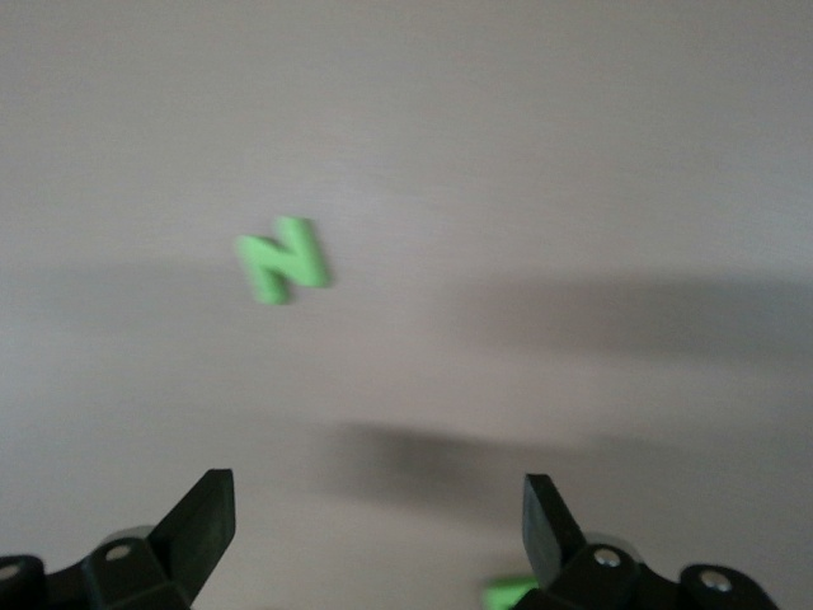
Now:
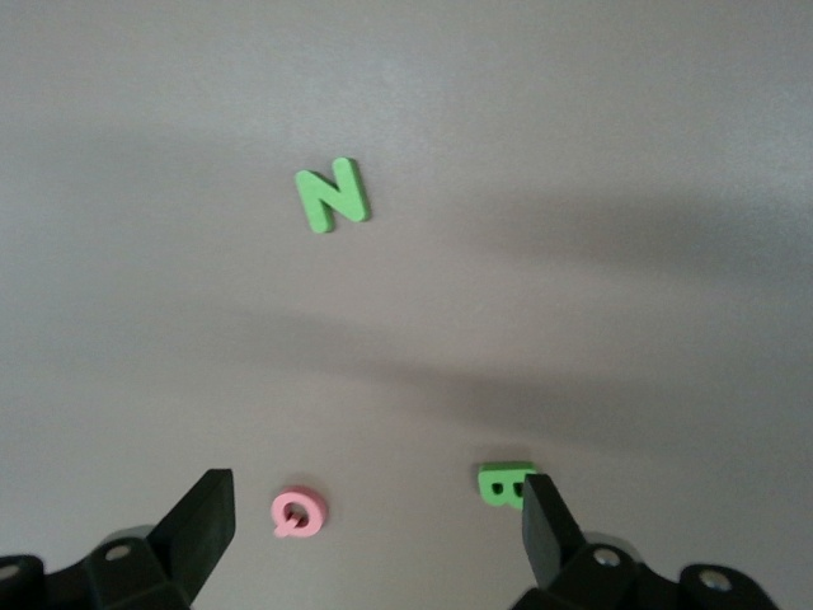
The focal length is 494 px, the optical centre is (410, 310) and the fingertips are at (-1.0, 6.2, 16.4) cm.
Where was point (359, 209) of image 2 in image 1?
[314, 274]
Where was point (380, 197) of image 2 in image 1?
[336, 259]
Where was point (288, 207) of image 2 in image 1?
[230, 279]
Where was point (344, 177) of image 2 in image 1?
[295, 239]
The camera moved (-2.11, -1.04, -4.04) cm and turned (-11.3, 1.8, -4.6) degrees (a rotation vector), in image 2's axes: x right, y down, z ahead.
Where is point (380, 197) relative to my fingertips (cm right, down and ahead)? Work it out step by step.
Match in image 1: (336, 259)
Lens distortion: small
With the camera's turn undone = (336, 259) rotated by (11.3, -1.8, 4.6) degrees = (325, 150)
Disparity in x = 325 - 380 = -55 px
Pixels from centre = 325 - 410 = -85 px
Depth = (focal length × move right - pixels from centre × move ahead) / disparity = (494 × (-2.11) - (-85) × (-4.04)) / (-55) = (-1042.34 - 343.4) / (-55) = -1385.74 / (-55) = 25.2 cm
Right of the camera = (x - centre x) × depth / focal length = (380 - 410) × 25.2 / 494 = -1.5 cm
Down from the camera = (y - centre y) × depth / focal length = (197 - 310) × 25.2 / 494 = -5.8 cm
Offset = (right, down, depth) - fingertips = (-1.5, -5.8, 25.2) - (-1.0, 6.2, 16.4) = (-0.5, -12.0, 8.8) cm
Would closing now pinch that exact spot? no
